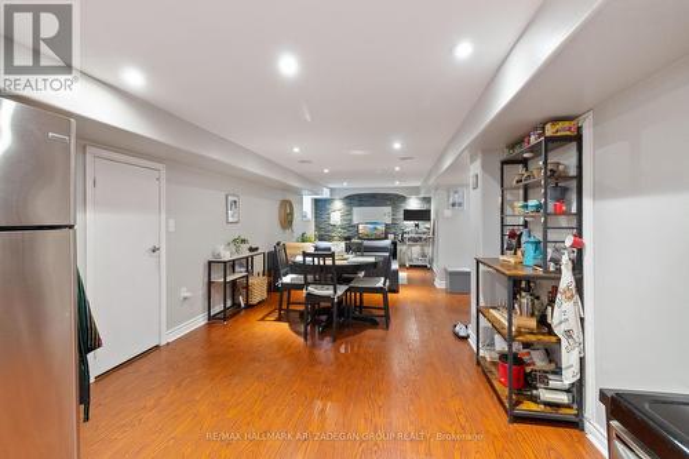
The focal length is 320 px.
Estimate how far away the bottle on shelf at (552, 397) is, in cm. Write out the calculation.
Edges: (526, 393), (573, 398)
Actual size ~ 31.9 cm
Size in the image = sqrt((573 - 526)**2 + (398 - 393)**2) = 47 px
Depth = focal length * actual size / size in the image = 320 * 31.9 / 47 = 217.2 cm
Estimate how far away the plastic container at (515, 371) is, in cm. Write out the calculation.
Edges: (514, 353), (515, 389)
Actual size ~ 27.1 cm
Size in the image = sqrt((515 - 514)**2 + (389 - 353)**2) = 36 px
Depth = focal length * actual size / size in the image = 320 * 27.1 / 36 = 240.9 cm
